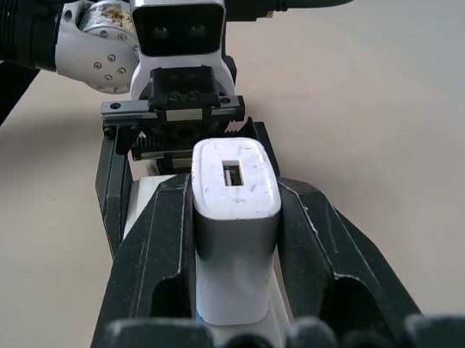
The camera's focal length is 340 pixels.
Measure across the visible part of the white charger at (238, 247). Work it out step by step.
True size ≈ 5.8 cm
Opposite edges: (234, 137), (241, 324)
Size in the image = √((241 − 234)² + (324 − 137)²) = 187 px
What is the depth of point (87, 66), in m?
0.239
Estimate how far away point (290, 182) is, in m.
0.091
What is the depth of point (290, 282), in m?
0.081
